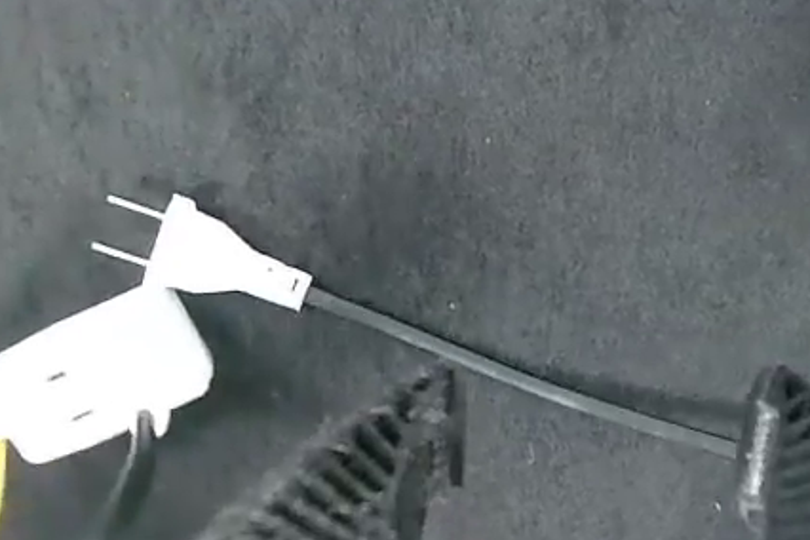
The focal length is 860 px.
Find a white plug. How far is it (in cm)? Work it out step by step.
Location: (71, 386)
Edges: (61, 320), (112, 437)
Apparent size = sqrt((112 - 61)^2 + (437 - 320)^2) = 128 px
Actual size: about 3.4 cm
Depth = focal length * actual size / apparent size = 860 * 3.4 / 128 = 22.8 cm
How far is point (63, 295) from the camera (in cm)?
23.5
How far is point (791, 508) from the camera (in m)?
0.10
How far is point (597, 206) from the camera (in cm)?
22.1
